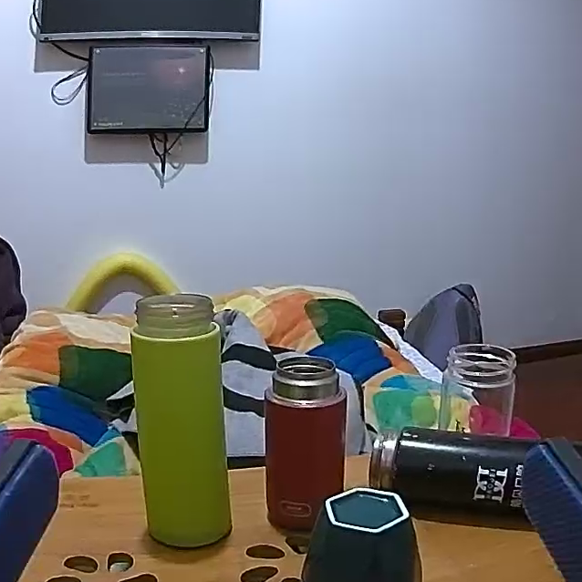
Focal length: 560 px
Query: Before I pick it up, is the tall lime green bottle at (177, 334) wider than 1 inch?
Result: yes
Query: Distance of the tall lime green bottle at (177, 334) from the lens (inches)?
Result: 14 inches
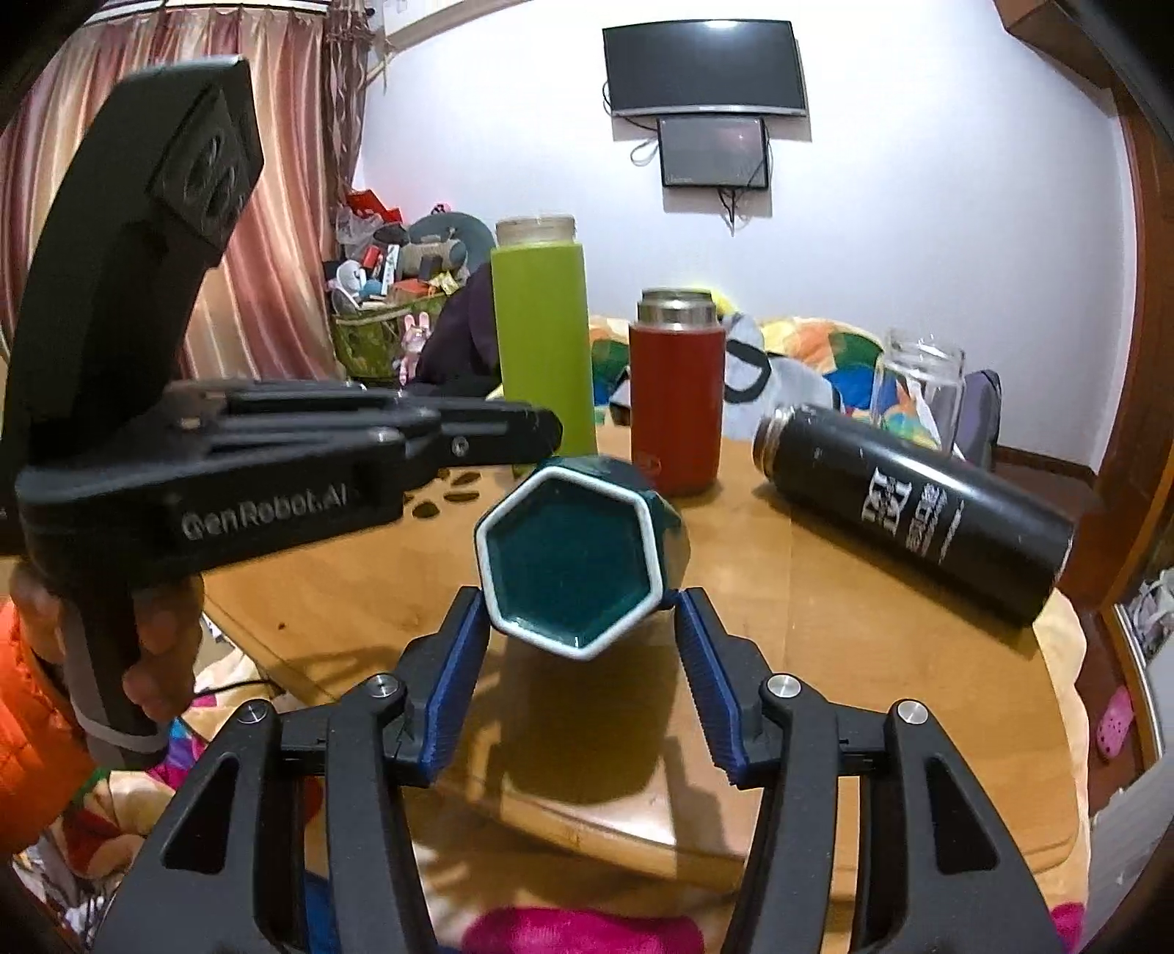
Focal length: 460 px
Query: Before I pick it up, is the red flask at (679, 339) wider than 1 inch?
Result: yes
Query: Distance of the dark teal hexagonal cup at (585, 548) from the lens (inches)?
Result: 4 inches
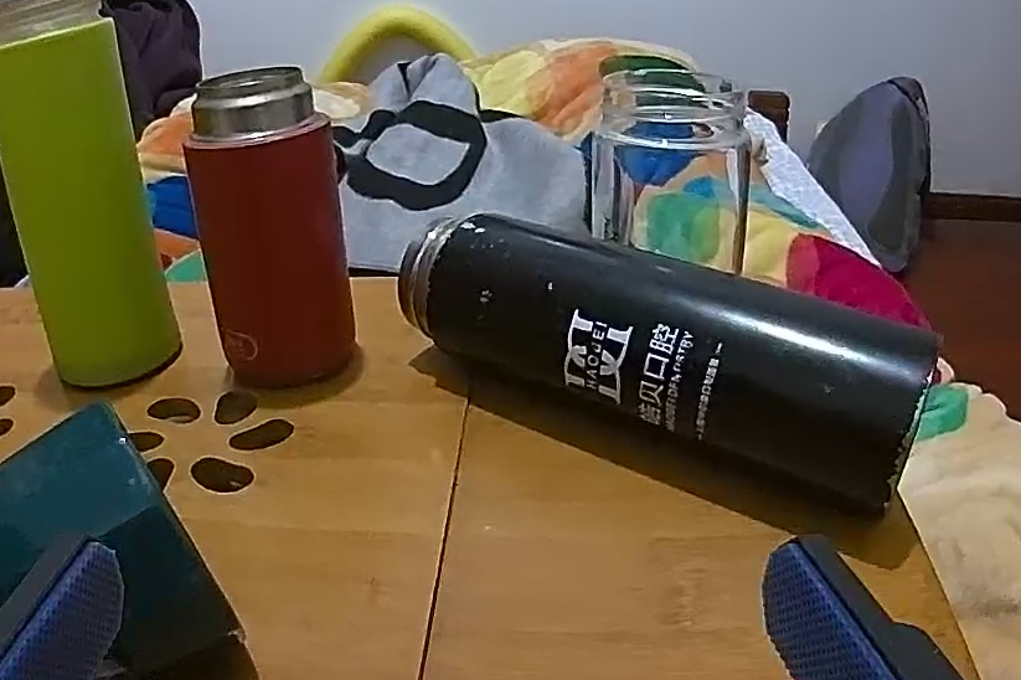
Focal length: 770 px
Query: Distance of the tall lime green bottle at (56, 86) from the lens (inches)?
Result: 11 inches
